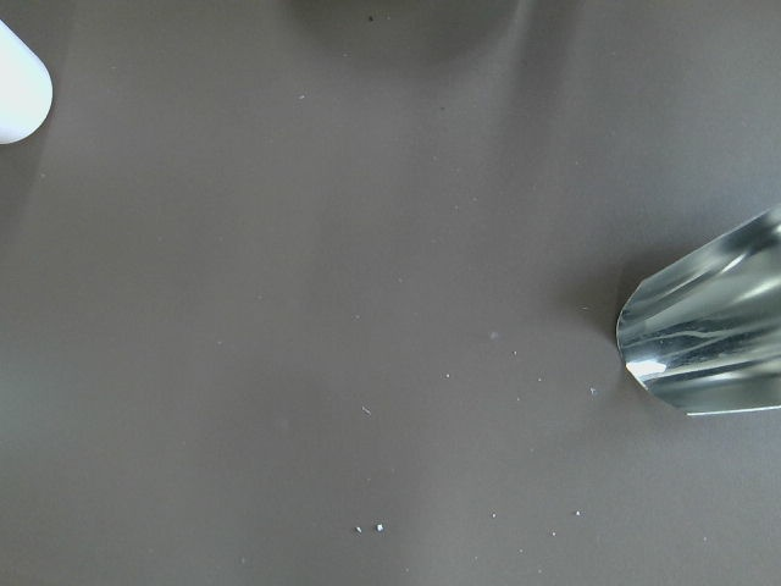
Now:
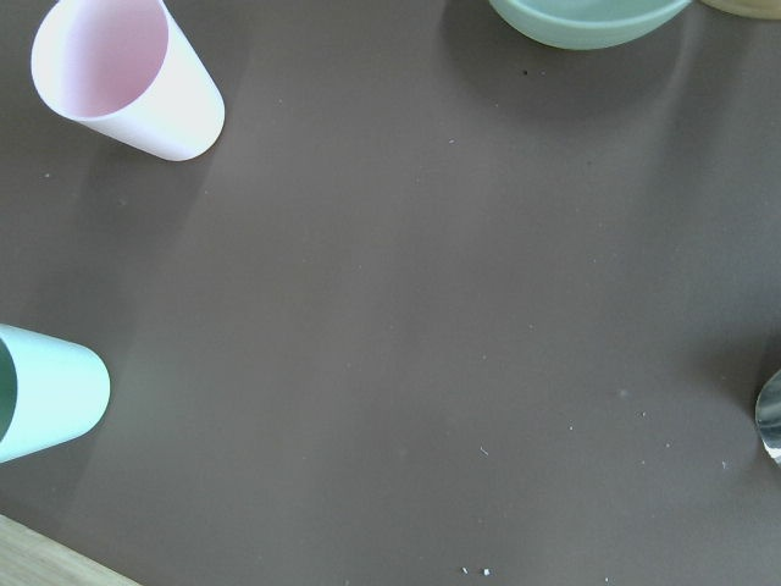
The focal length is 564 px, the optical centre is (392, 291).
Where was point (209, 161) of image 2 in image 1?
[42, 140]
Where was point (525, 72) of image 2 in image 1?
[370, 18]
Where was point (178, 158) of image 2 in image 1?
[5, 140]
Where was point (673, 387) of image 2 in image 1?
[540, 323]
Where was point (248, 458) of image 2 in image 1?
[125, 452]
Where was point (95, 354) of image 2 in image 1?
out of view
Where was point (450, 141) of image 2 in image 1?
[301, 96]
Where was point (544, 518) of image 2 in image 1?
[431, 466]
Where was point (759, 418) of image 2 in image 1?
[620, 341]
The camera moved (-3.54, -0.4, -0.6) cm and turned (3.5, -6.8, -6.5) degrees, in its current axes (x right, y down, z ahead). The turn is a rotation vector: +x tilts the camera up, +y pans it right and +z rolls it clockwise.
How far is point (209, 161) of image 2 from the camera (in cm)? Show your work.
Match in image 1: (42, 140)
Lens distortion: small
Corrected for the turn = (42, 140) rotated by (-3.5, 6.8, 6.5) degrees = (149, 152)
Shift in x = 149 - 209 = -60 px
Pixels from centre = 149 - 392 = -243 px
Depth = (focal length * move right - pixels from centre * move ahead) / shift = (564 * (-3.54) - (-243) * (-0.6)) / (-60) = (-1996.56 - 145.8) / (-60) = -2142.36 / (-60) = 35.7 cm
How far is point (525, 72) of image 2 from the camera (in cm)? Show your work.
Match in image 1: (370, 18)
Lens distortion: small
Corrected for the turn = (370, 18) rotated by (-3.5, 6.8, 6.5) degrees = (465, 61)
Shift in x = 465 - 525 = -60 px
Pixels from centre = 465 - 392 = 73 px
Depth = (focal length * move right - pixels from centre * move ahead) / shift = (564 * (-3.54) - 73 * (-0.6)) / (-60) = (-1996.56 - (-43.8)) / (-60) = -1952.76 / (-60) = 32.5 cm
